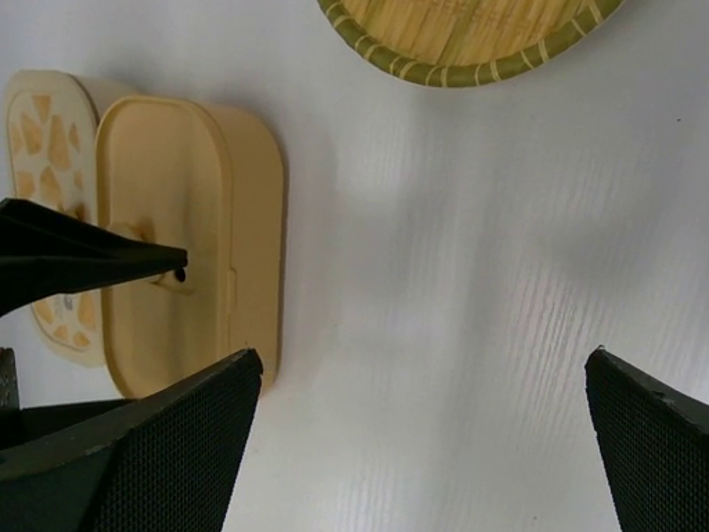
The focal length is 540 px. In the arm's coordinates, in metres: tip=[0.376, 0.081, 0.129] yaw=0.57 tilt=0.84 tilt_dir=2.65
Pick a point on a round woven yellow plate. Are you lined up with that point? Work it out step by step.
Round woven yellow plate: at (456, 17)
Where the gripper would land if lowered vertically: (539, 293)
Error right in the picture ~ -0.037 m
Error up in the picture ~ 0.119 m
Picture right, in the arm's axes = (cos(yaw), sin(yaw)) = (cos(0.57), sin(0.57)) = (0.842, 0.540)
Picture up, in the arm's axes = (-sin(yaw), cos(yaw)) = (-0.540, 0.842)
Move = error right * picture right + error up * picture up = -0.037 * (0.842, 0.540) + 0.119 * (-0.540, 0.842) = (-0.095, 0.080) m
New position = tip + move = (0.376, 0.081) + (-0.095, 0.080) = (0.281, 0.161) m
Length of the move = sqrt((-0.095)**2 + 0.080**2) = 0.124 m
Lined up (within 0.02 m)? 0.124 >= 0.02, so no
